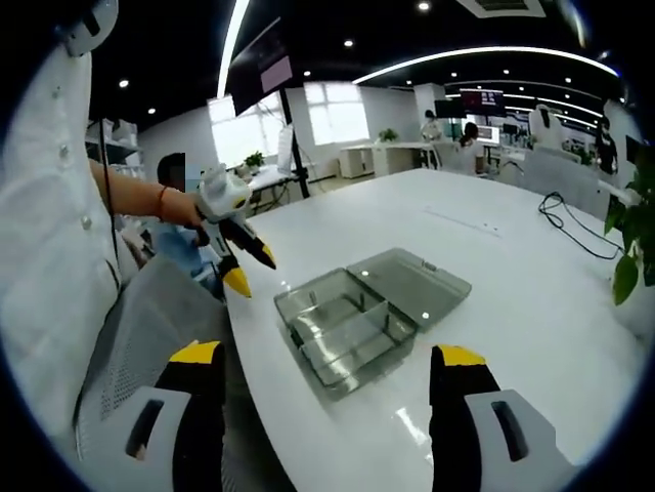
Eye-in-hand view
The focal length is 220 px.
### Relative to point (275, 380), how far back does point (395, 80) sit?
A: 8.06 metres B: 4.20 metres C: 2.19 metres D: 15.47 metres
B

### Compare the depth of point (274, 167) and point (229, 132); which is closer to the camera?
A: point (274, 167) B: point (229, 132)
A

### What distance separates point (198, 223) from the camera?
A: 0.29 metres B: 0.19 metres C: 0.12 metres D: 0.08 metres
A

### Is point (229, 197) at less than 0.2 metres from the camera?
A: No B: Yes
A

